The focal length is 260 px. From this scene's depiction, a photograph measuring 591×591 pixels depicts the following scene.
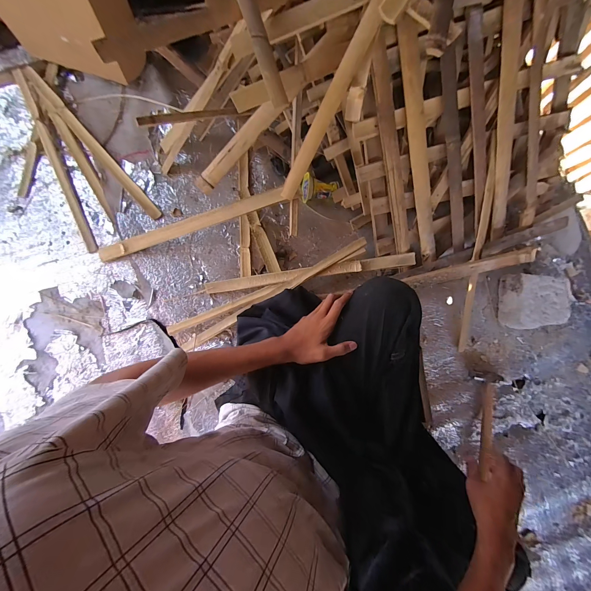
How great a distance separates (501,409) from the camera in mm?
674

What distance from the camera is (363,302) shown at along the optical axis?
503 millimetres

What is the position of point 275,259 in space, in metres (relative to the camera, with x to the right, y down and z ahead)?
(-0.051, -0.092, 0.667)

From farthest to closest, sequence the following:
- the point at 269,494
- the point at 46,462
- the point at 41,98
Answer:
the point at 41,98
the point at 269,494
the point at 46,462

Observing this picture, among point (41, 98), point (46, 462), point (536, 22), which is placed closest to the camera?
point (46, 462)

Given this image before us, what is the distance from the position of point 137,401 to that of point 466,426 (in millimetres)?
774

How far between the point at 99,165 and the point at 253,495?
82.5cm

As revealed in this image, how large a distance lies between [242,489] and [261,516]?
2.4 cm

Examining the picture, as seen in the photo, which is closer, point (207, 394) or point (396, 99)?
point (396, 99)

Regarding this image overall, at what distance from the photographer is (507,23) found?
492 mm

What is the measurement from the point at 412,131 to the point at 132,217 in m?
0.68

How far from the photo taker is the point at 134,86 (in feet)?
2.30

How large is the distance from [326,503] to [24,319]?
2.584 ft

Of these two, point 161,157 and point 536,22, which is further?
point 161,157

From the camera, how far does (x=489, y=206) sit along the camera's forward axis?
612mm

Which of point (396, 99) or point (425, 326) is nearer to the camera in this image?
point (396, 99)

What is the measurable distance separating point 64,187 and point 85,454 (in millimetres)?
786

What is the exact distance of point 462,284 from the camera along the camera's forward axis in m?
0.68

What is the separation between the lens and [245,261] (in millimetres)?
670

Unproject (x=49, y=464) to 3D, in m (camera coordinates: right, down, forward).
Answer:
(-0.131, 0.090, 0.141)

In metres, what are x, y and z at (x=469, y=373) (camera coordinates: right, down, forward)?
(0.446, 0.200, 0.676)

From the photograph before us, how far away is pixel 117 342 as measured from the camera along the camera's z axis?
654mm

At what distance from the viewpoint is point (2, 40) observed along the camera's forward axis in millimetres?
730
